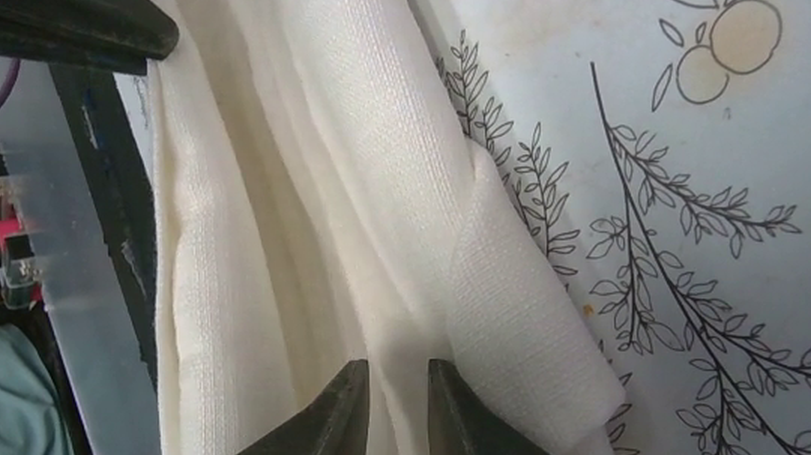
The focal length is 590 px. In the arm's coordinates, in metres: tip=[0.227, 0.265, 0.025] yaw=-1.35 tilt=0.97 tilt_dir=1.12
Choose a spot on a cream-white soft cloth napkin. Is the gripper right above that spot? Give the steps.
Cream-white soft cloth napkin: at (334, 221)
Where the gripper would land: (409, 370)
Gap right in the picture ~ -0.031 m
Gap up in the picture ~ 0.034 m
Picture right, in the arm's axes = (cos(yaw), sin(yaw)) = (cos(-1.35), sin(-1.35)) = (0.219, -0.976)
Picture up, in the arm's axes = (-sin(yaw), cos(yaw)) = (0.976, 0.219)
Move = gap right * picture right + gap up * picture up = -0.031 * (0.219, -0.976) + 0.034 * (0.976, 0.219) = (0.026, 0.038) m
Target = tip + move = (0.227, 0.265) + (0.026, 0.038) = (0.253, 0.303) m
Distance to move = sqrt(0.026**2 + 0.038**2) = 0.046 m
Lined up (within 0.02 m)? 0.046 >= 0.02, so no
